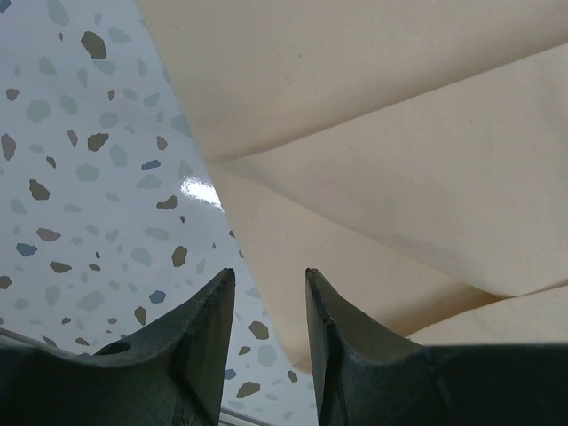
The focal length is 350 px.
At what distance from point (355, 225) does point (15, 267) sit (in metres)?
0.30

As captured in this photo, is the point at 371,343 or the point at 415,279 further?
the point at 415,279

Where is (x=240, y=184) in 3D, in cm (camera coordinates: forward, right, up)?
(27.9, -3.9, 2.6)

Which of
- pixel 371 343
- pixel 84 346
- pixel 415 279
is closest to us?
pixel 371 343

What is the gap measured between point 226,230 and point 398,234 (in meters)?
0.14

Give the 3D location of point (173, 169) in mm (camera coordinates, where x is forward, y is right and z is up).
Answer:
(278, -94, 37)

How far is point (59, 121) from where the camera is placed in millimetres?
271

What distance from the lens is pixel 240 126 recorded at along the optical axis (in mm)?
266

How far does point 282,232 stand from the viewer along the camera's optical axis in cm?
28.8

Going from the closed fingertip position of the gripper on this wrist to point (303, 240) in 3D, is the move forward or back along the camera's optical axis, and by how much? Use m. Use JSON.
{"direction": "forward", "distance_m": 0.142}

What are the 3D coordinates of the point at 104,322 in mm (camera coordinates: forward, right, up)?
(317, -171, -99)

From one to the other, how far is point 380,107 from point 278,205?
109mm

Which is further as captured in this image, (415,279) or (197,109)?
(415,279)

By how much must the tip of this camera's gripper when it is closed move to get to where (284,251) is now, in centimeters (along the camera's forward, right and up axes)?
(14.5, 0.4, -0.6)

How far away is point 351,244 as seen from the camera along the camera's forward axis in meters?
0.29

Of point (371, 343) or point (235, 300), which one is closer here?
point (371, 343)

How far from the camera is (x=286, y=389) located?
330mm

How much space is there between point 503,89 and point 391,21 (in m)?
0.10

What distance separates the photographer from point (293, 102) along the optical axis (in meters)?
0.26

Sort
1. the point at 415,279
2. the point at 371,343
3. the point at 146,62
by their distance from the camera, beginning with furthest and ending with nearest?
the point at 415,279, the point at 146,62, the point at 371,343

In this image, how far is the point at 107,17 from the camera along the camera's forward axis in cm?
25.0

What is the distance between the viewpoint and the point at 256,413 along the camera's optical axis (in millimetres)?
339

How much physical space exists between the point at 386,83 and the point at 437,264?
14.9 cm

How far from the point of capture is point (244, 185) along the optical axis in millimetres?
279

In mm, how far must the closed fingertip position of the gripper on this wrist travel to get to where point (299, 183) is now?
138

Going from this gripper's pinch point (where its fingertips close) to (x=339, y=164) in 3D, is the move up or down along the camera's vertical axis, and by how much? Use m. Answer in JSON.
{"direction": "up", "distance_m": 0.064}

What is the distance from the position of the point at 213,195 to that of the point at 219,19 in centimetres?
13.0
